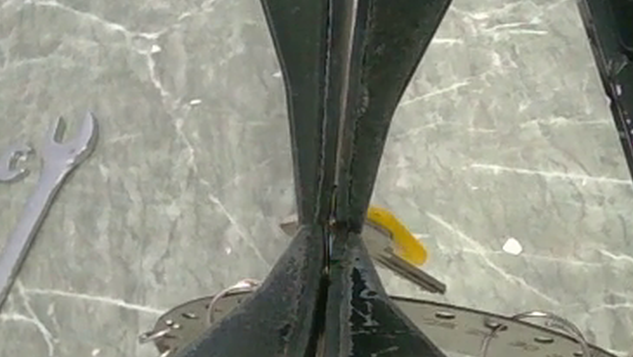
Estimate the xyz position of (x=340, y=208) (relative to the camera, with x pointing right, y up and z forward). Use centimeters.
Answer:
(0.5, -0.6, 14.7)

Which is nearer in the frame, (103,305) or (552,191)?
(552,191)

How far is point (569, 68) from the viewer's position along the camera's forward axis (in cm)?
45.1

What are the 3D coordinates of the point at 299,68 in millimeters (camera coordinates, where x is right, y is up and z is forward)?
(-3, 19, 128)

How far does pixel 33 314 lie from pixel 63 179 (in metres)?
0.10

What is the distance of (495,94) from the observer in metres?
0.46

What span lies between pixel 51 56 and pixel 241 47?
0.19m

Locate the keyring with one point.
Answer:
[571, 340]

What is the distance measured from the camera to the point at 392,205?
456 mm

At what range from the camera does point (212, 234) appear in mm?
500

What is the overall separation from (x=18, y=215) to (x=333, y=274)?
51.6cm

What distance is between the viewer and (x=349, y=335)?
0.296ft

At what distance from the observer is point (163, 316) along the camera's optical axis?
0.48 m

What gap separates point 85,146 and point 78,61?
9.5 centimetres

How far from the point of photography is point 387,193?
46.2cm

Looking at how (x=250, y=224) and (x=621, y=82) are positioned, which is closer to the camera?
(x=621, y=82)

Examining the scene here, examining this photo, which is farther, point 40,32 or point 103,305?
point 40,32

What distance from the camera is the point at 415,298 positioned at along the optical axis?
424mm
